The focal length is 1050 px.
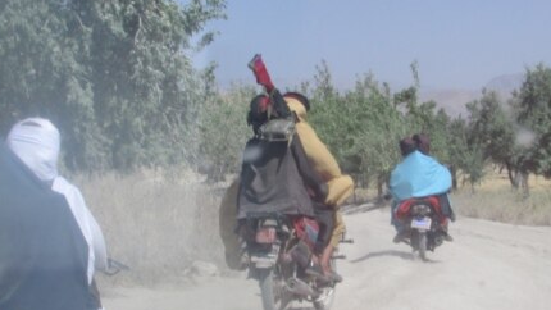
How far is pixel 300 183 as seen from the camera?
969cm

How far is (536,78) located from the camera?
5824 centimetres

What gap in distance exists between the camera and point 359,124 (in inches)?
1761

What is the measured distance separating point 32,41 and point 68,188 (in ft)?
20.4

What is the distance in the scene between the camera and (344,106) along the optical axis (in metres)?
46.9

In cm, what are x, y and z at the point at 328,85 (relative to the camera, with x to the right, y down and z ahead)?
(262, -344, 5174)

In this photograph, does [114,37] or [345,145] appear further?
[345,145]

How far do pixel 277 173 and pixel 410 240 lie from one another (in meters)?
6.12

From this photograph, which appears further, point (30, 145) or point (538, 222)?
point (538, 222)

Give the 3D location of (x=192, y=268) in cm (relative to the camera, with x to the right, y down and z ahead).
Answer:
(-102, 140, 1308)

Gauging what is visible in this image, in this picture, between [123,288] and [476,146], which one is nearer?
[123,288]

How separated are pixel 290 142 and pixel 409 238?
6155 millimetres

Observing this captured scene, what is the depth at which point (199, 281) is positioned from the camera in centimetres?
1279

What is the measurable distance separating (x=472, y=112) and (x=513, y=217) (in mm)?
34473

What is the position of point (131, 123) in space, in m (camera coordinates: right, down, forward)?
(-1.74, -0.38, 12.70)

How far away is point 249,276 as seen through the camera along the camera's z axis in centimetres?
965

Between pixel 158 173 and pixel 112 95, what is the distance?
220cm

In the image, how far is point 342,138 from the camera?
44.9m

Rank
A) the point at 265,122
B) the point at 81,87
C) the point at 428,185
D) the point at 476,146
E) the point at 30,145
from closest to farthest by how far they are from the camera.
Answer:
1. the point at 30,145
2. the point at 265,122
3. the point at 81,87
4. the point at 428,185
5. the point at 476,146

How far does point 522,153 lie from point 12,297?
177 feet

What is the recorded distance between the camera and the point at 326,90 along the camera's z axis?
51.4 meters

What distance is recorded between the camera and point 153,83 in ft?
41.6

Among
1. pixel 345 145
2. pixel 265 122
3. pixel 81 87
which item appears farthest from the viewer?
pixel 345 145
